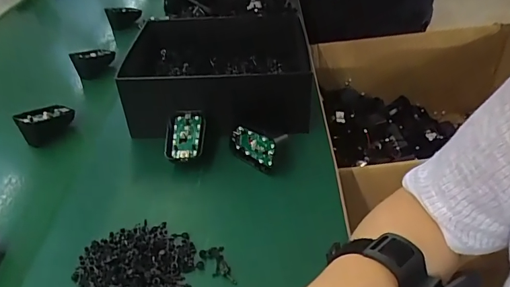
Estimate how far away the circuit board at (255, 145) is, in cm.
48.4
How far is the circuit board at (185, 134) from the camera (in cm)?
49.8
